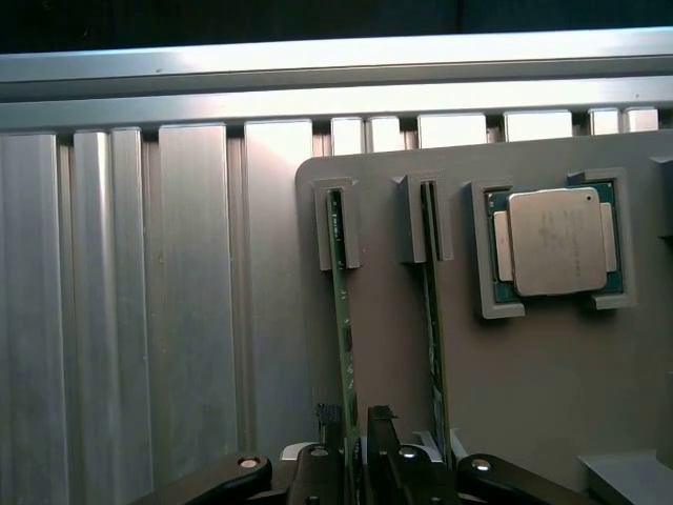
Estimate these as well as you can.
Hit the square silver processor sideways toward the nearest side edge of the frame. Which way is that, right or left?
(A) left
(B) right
(B) right
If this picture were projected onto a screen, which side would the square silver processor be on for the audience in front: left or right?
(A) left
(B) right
(B) right
